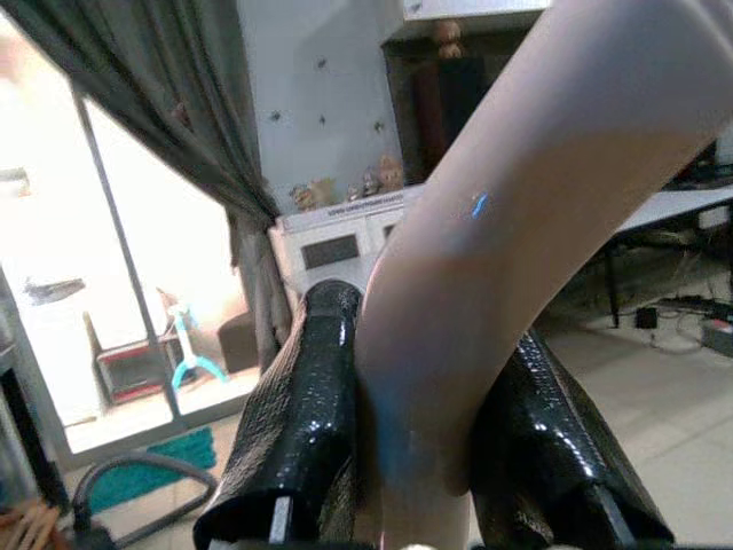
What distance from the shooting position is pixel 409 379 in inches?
2.41

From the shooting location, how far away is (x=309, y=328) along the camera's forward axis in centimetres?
7.0

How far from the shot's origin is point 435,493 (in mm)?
71

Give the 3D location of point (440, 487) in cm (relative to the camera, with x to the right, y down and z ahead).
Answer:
(1.1, 3.3, 7.0)

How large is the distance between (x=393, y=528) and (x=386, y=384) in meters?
0.028

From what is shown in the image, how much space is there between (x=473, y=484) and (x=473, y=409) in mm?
14

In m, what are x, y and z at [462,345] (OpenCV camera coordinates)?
(0.012, 0.009, 0.059)

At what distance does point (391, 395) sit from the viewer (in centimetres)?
6.3

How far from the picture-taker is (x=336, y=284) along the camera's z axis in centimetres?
9.1

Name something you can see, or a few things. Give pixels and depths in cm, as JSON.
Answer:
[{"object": "pinkish handle", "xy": [457, 309], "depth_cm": 5.7}]

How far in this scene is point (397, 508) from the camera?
7.1cm

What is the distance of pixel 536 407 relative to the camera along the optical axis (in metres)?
0.058

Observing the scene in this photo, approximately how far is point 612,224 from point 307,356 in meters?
0.044

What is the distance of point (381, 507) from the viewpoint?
0.234 feet

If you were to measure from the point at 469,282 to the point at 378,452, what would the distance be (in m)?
0.028
